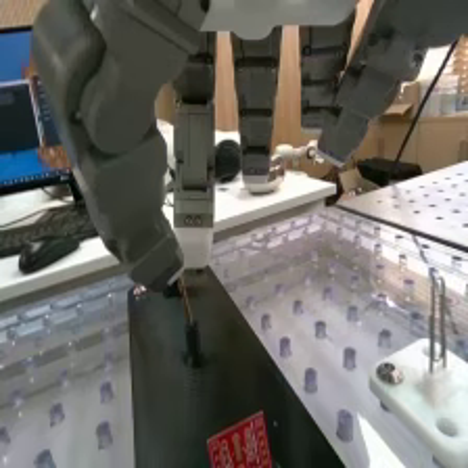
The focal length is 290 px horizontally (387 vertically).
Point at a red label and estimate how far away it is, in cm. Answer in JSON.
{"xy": [241, 443], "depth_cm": 9.2}
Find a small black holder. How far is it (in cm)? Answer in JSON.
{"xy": [195, 347], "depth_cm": 14.9}
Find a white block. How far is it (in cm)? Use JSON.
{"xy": [423, 402], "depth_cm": 11.1}
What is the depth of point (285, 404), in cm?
12.0
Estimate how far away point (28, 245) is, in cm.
52.8
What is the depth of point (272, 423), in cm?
11.4
